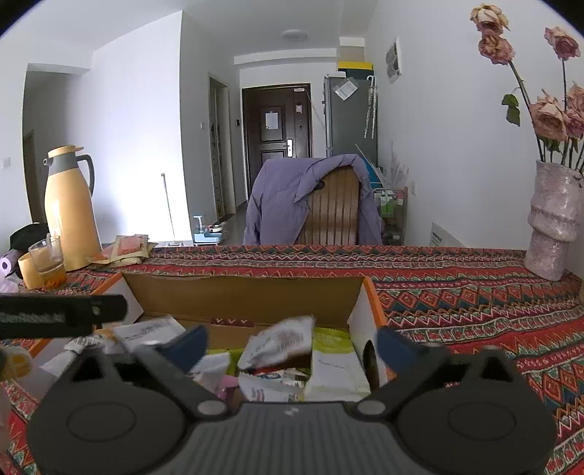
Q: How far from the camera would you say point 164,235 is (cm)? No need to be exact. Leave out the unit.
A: 276
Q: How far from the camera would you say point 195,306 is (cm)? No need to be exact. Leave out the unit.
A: 34
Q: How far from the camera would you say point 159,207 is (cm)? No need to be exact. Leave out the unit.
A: 263
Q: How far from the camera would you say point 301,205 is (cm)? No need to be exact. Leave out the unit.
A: 110
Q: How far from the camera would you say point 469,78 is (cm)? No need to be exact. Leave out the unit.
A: 73
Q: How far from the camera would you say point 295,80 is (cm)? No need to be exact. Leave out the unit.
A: 382
